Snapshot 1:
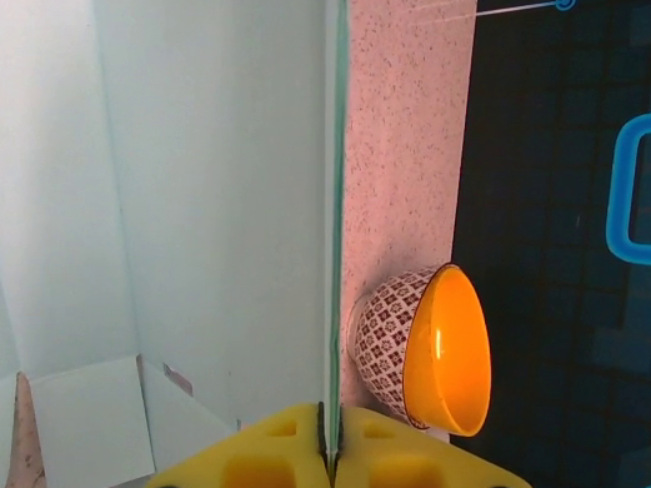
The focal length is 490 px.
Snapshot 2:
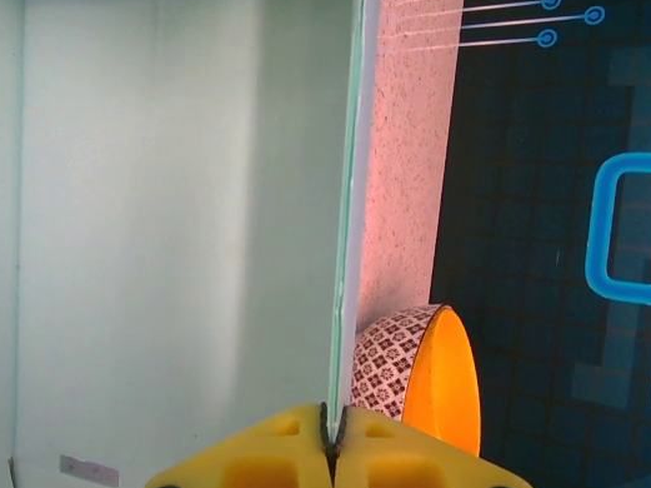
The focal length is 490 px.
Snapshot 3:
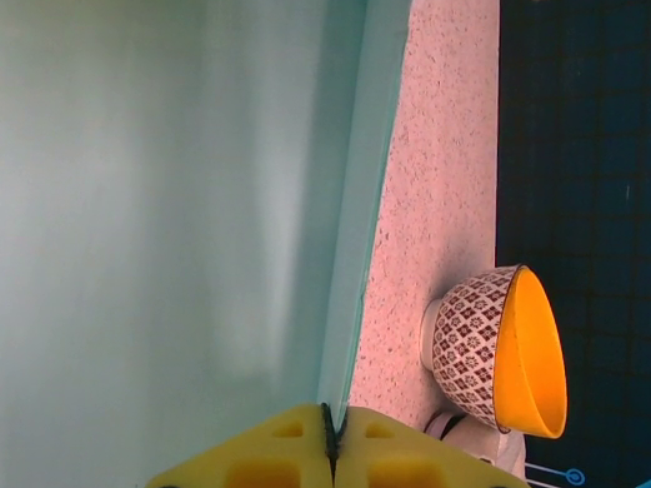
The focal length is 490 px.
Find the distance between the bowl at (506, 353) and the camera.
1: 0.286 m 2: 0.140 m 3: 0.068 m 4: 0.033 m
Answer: 1
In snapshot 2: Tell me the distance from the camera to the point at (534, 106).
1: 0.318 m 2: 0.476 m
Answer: 2
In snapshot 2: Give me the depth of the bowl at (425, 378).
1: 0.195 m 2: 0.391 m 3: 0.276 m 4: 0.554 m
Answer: 3
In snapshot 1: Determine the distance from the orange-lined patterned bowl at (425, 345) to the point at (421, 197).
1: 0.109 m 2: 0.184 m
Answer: 2
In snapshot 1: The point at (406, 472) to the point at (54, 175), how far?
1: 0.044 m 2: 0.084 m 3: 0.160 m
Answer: 3
